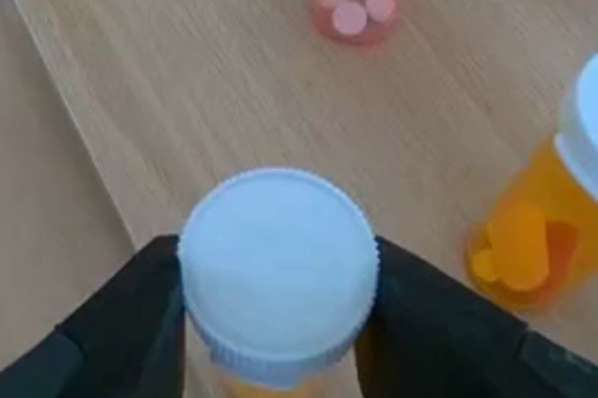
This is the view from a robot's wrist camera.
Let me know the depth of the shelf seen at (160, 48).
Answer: 18.1 centimetres
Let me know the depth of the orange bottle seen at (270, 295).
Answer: 9.3 centimetres
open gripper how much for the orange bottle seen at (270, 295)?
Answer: 2.6 centimetres
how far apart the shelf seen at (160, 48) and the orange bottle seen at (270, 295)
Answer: 10.0 centimetres
